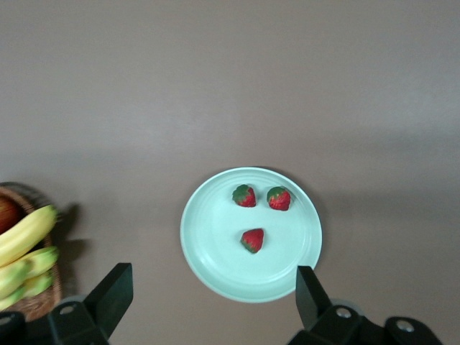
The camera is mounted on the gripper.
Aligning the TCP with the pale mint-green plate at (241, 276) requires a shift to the right.
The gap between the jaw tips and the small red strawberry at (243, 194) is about 0.222 m.
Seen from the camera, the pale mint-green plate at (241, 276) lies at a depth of 0.425 m.
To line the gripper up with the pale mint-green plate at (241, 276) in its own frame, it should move 0.025 m to the right and 0.114 m down.
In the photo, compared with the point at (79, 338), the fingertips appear higher.
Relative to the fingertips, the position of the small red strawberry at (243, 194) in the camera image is higher.
